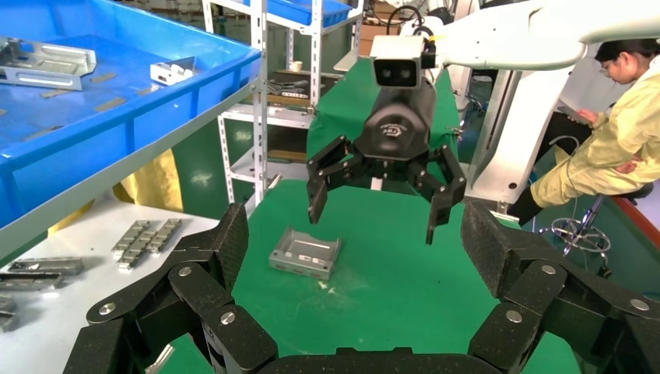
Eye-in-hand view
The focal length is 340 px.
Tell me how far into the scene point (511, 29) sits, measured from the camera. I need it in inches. around 15.7 inches
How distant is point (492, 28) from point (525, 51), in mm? around 49 millimetres
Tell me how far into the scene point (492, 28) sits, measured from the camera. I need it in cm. around 40.0 centimetres
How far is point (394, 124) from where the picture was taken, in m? around 0.306 metres
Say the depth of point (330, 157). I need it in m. around 0.326 metres
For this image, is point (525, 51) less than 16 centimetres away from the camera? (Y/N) N
